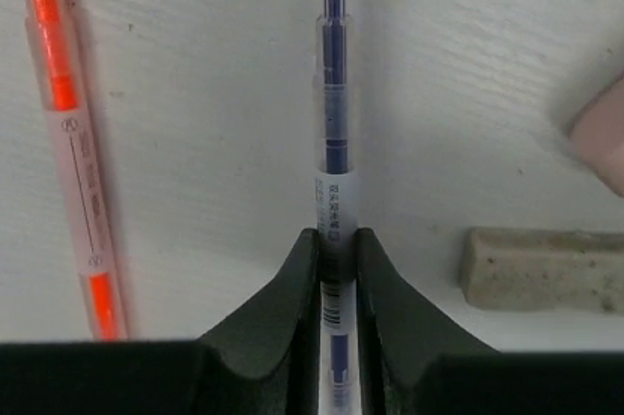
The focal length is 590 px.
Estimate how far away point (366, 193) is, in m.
0.158
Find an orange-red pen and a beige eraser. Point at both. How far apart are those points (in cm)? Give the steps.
Orange-red pen: at (48, 24), depth ≈ 13.4 cm
Beige eraser: at (516, 271), depth ≈ 15.7 cm
Gap across the image ≈ 12.9 cm
Depth gap = 15.7 − 13.4 = 2.3 cm
Distance = √(gap across the image² + depth gap²) = √(12.9² + 2.3²) = 13.1 cm
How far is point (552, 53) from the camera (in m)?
0.140
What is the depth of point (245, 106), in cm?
14.7
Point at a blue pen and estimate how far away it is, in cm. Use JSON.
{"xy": [336, 185], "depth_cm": 13.3}
